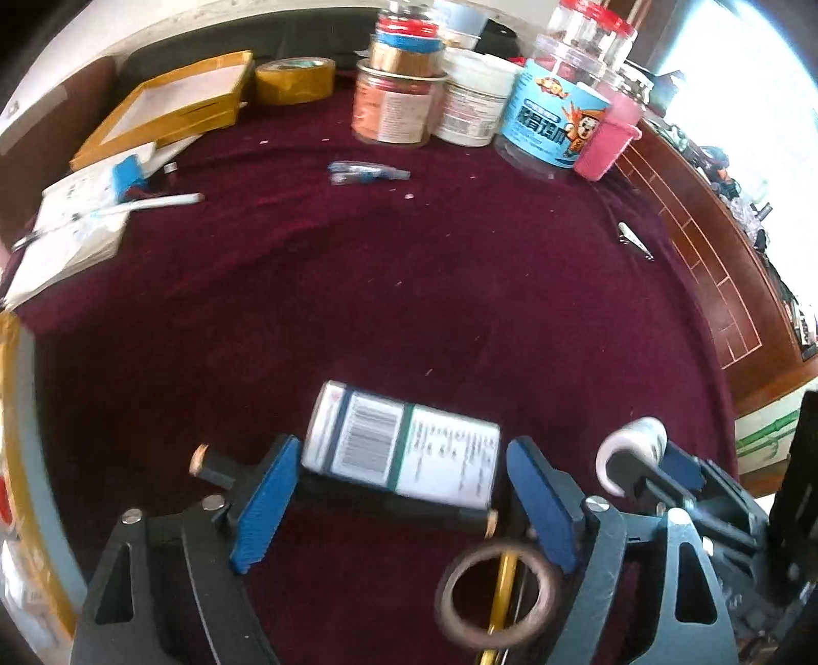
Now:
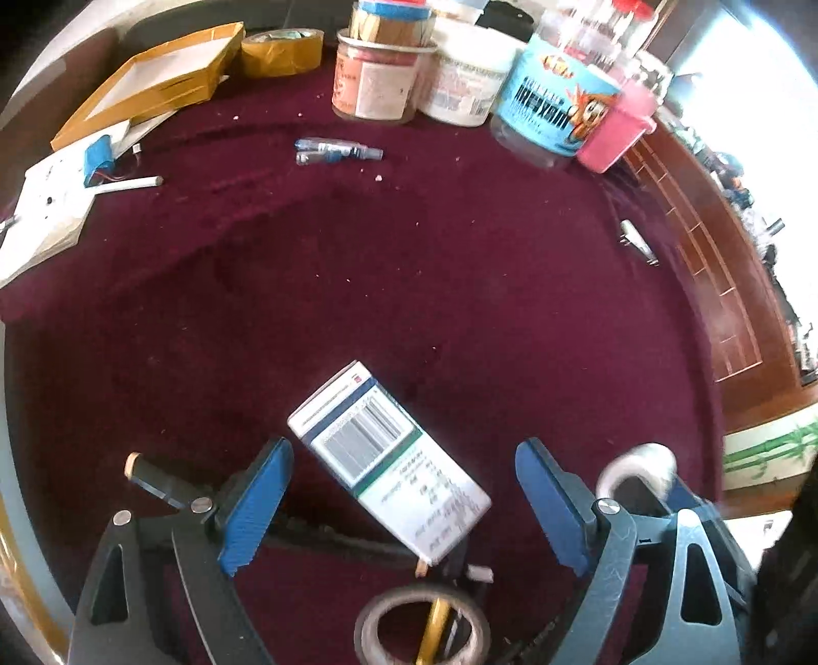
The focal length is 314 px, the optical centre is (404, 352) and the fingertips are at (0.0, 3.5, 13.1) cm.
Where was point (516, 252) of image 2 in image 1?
[531, 256]
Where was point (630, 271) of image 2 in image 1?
[631, 268]
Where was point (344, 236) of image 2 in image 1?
[387, 246]
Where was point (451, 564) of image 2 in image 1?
[514, 518]
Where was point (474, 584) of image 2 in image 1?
[534, 540]
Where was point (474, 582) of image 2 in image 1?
[534, 538]
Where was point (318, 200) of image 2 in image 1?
[359, 216]
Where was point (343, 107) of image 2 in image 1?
[366, 133]
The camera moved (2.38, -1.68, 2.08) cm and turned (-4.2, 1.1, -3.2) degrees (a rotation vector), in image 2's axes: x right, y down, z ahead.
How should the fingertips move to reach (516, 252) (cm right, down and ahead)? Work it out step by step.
Same point in image 1: (531, 256)
Lens distortion: too large to triangulate
Estimated depth ≈ 20.2 cm
Right of the camera ≈ 7.9 cm
Down from the camera ≈ -7.0 cm
Offset = (right, down, depth) - fingertips = (7.9, -7.0, 20.2) - (0.0, 3.5, 13.1) = (7.9, -10.5, 7.1) cm
Is that point where the fingertips would close? no
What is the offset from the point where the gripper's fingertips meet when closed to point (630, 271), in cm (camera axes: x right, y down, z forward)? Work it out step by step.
Same point in image 1: (631, 268)
Lens distortion: large, but it has little effect on this depth
With the camera's turn undone = (631, 268) rotated by (4.2, -1.1, 3.2) degrees = (632, 257)
Shift in y = 257 - 271 = -14 px
Pixels from centre = 257 - 352 = -95 px
Depth = (focal length × move down - pixels from centre × move ahead) / shift = (314 × (-1.68) - (-95) × 2.08) / (-14) = (-527.52 - (-197.6)) / (-14) = -329.92 / (-14) = 23.6 cm
Right of the camera ≈ 21.6 cm
Down from the camera ≈ -7.7 cm
Offset = (right, down, depth) - fingertips = (21.6, -7.7, 23.6) - (0.0, 3.5, 13.1) = (21.6, -11.2, 10.5) cm
Is that point where the fingertips would close? no
